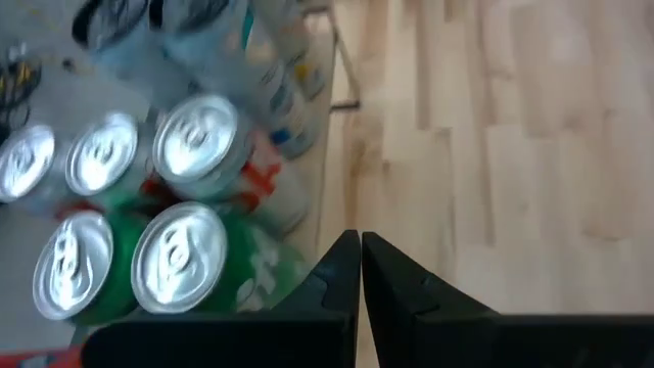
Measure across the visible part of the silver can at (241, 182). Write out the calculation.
Physical size ≈ 12.3 cm
Opposite edges: (168, 114), (290, 229)
Size in the image = √((290 - 168)² + (229 - 114)²) = 168 px
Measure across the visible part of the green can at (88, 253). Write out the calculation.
Physical size ≈ 5.9 cm
Opposite edges: (80, 324), (94, 212)
Size in the image = √((94 - 80)² + (324 - 212)²) = 113 px
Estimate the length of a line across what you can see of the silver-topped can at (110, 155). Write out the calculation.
Physical size ≈ 6.2 cm
Opposite edges: (99, 121), (128, 210)
Size in the image = √((128 - 99)² + (210 - 121)²) = 94 px
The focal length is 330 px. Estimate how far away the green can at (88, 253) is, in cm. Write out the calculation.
Distance from the camera = focal length × physical size / size in the image = 330 × 5.9 / 113 = 17.2 cm
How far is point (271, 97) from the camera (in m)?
0.23
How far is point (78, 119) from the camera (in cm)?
191.5
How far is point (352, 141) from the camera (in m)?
0.47
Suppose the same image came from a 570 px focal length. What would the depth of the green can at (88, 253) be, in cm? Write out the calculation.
Distance from the camera = focal length × physical size / size in the image = 570 × 5.9 / 113 = 29.8 cm
